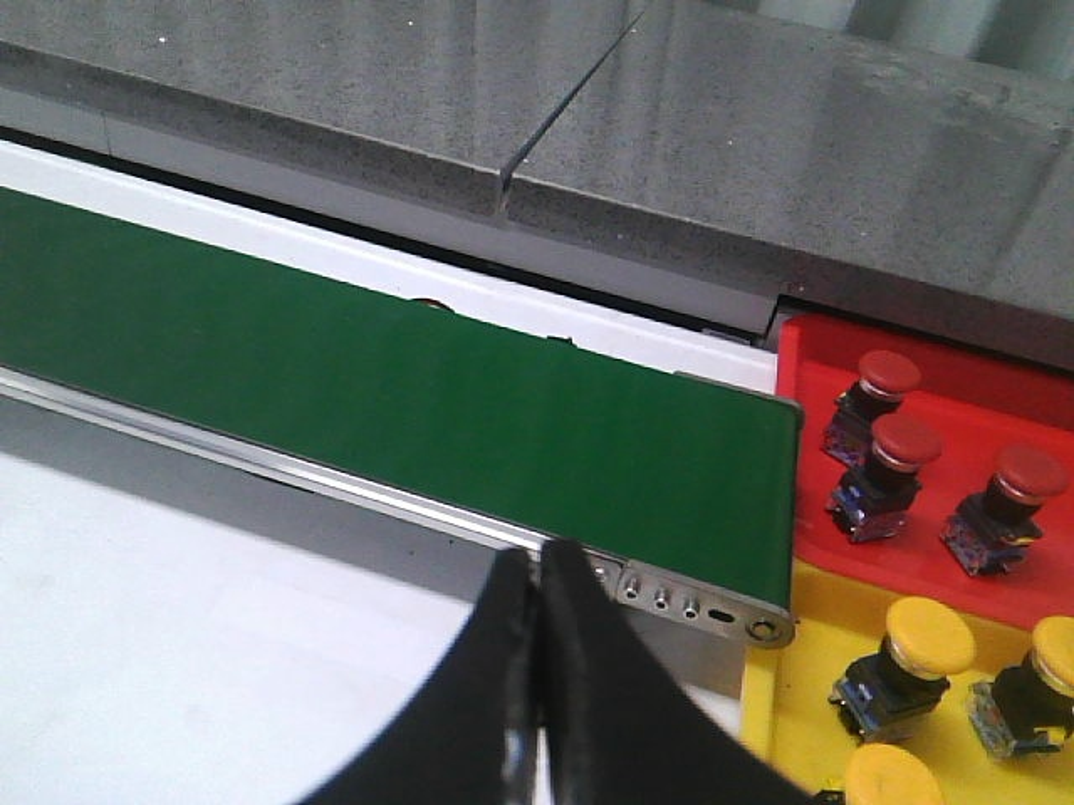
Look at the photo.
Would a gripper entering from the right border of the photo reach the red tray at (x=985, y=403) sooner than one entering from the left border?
Yes
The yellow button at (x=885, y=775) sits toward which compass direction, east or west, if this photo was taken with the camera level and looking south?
West
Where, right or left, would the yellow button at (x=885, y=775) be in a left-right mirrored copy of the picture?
Left
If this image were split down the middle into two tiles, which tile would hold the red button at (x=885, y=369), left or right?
Right
